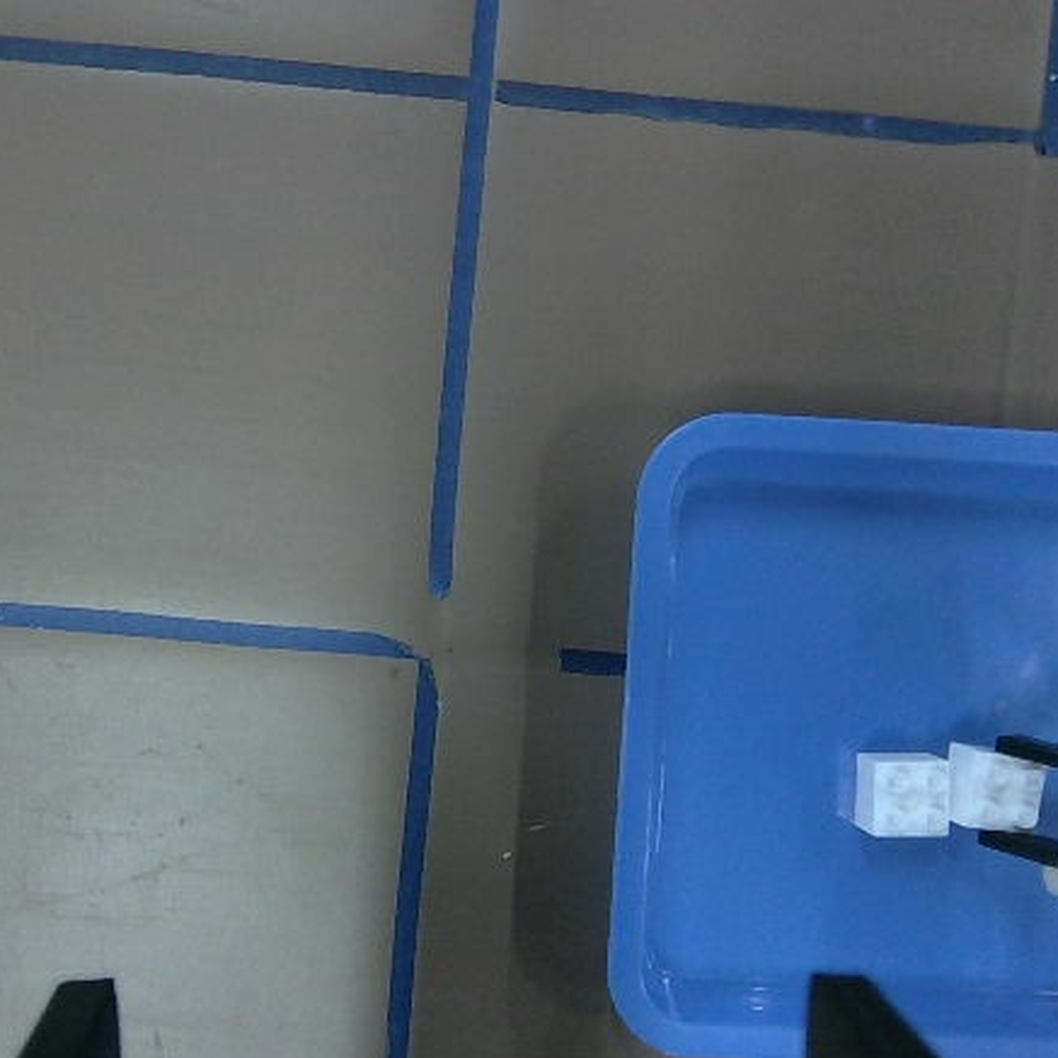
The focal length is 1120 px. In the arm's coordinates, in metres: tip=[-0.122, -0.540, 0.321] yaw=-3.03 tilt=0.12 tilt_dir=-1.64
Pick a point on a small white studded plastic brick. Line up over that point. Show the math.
Small white studded plastic brick: at (996, 788)
Where the gripper would land: (401, 719)
Gap right in the image ≈ 0.246 m
Gap up in the image ≈ -0.031 m
Image right, in the arm's axes = (cos(yaw), sin(yaw)) = (cos(-3.03), sin(-3.03)) = (-0.994, -0.111)
Image up, in the arm's axes = (-sin(yaw), cos(yaw)) = (0.111, -0.994)
Move = gap right · image right + gap up · image up = 0.246 · (-0.994, -0.111) + (-0.031) · (0.111, -0.994) = (-0.248, 0.004) m
New position = tip + move = (-0.122, -0.540) + (-0.248, 0.004) = (-0.370, -0.536) m
Length of the move = √((-0.248)² + 0.004²) = 0.248 m
Lined up before the move (within 0.02 m)? 0.248 ≥ 0.02, so no
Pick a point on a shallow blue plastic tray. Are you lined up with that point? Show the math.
Shallow blue plastic tray: at (855, 587)
Where the gripper would land: (401, 719)
Gap right in the image ≈ 0.199 m
Gap up in the image ≈ 0.054 m
Image right, in the arm's axes = (cos(yaw), sin(yaw)) = (cos(-3.03), sin(-3.03)) = (-0.994, -0.111)
Image up, in the arm's axes = (-sin(yaw), cos(yaw)) = (0.111, -0.994)
Move = gap right · image right + gap up · image up = 0.199 · (-0.994, -0.111) + 0.054 · (0.111, -0.994) = (-0.192, -0.076) m
New position = tip + move = (-0.122, -0.540) + (-0.192, -0.076) = (-0.314, -0.616) m
Length of the move = √((-0.192)² + (-0.076)²) = 0.206 m
Lined up (within 0.02 m)? 0.206 ≥ 0.02, so no
